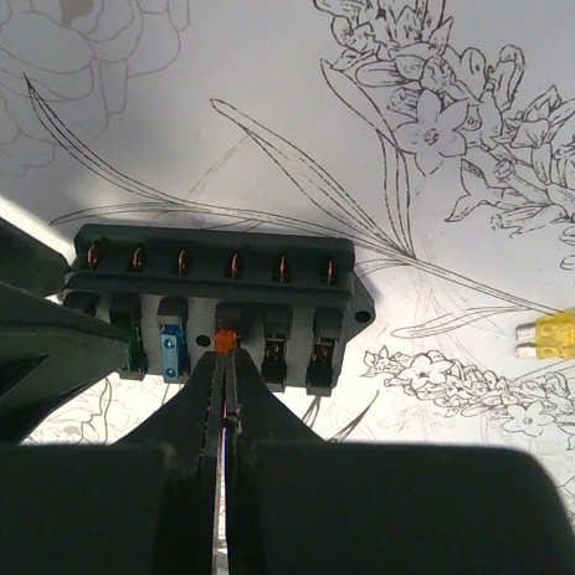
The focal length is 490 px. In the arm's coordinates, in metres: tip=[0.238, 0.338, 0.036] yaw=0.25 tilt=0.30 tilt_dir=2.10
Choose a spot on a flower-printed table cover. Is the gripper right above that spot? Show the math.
Flower-printed table cover: pixel (441, 133)
Going straight down, the gripper lands at: (216, 339)
Offset right in the image: about 0.064 m
Offset up in the image: about 0.060 m
Image right, in the arm's axes = (cos(yaw), sin(yaw)) = (cos(0.25), sin(0.25)) = (0.969, 0.247)
Image up, in the arm's axes = (-sin(yaw), cos(yaw)) = (-0.247, 0.969)
Move = offset right * image right + offset up * image up = 0.064 * (0.969, 0.247) + 0.060 * (-0.247, 0.969) = (0.047, 0.074) m
Goal = tip + move = (0.238, 0.338) + (0.047, 0.074) = (0.285, 0.412) m
Distance to move = sqrt(0.047^2 + 0.074^2) = 0.088 m
Lined up (within 0.02 m)? 0.088 >= 0.02, so no
